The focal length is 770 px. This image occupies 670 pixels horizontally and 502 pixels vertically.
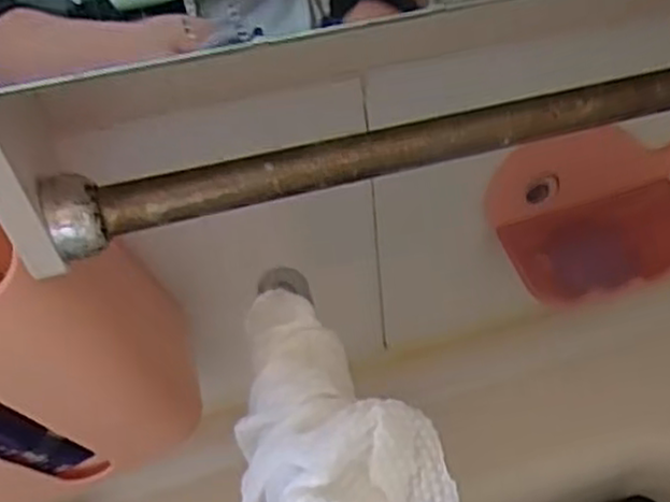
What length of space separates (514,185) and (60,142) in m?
0.255

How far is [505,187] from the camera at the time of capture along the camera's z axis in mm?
474

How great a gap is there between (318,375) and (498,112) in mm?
129

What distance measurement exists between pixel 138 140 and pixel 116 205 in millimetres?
84

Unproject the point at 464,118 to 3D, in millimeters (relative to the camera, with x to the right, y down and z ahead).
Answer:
(53, -53, 311)

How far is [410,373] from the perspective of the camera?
1.838 feet

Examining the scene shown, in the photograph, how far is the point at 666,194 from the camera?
1.639 ft

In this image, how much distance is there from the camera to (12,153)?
33.8 cm

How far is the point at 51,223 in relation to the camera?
286 mm

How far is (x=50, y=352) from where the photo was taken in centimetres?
35.4

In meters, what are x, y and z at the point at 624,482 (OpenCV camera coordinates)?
(0.219, 0.176, 0.545)

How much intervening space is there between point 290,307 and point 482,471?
310 mm

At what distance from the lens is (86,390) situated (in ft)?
1.253

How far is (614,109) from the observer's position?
1.044ft

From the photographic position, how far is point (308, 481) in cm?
24.7

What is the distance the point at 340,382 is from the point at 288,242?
247 millimetres

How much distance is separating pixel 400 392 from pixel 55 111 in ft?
0.997

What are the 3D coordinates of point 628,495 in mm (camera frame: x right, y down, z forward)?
(221, 184, 539)

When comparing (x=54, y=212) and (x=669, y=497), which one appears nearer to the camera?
(x=54, y=212)
